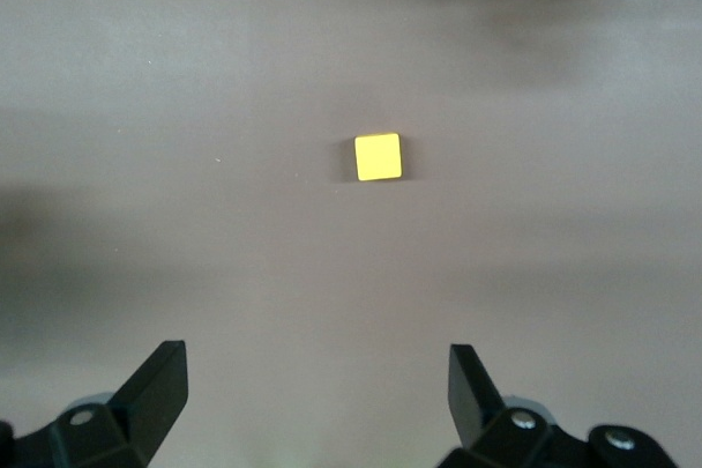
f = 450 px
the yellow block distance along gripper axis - 0.354 meters
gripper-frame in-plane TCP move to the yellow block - 0.044 meters to the right, 0.066 meters up
